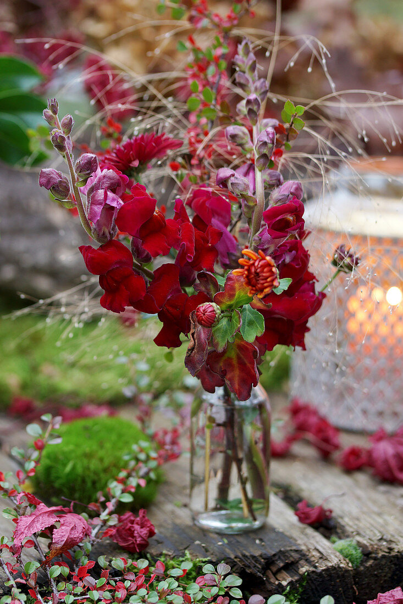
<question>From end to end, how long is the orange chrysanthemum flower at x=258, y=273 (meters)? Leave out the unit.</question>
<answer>0.03</answer>
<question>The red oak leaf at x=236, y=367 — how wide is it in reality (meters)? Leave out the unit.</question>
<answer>0.04</answer>
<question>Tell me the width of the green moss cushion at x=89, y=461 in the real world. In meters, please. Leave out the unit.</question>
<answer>0.10</answer>
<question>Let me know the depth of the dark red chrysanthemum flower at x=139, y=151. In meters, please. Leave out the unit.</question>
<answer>0.61</answer>
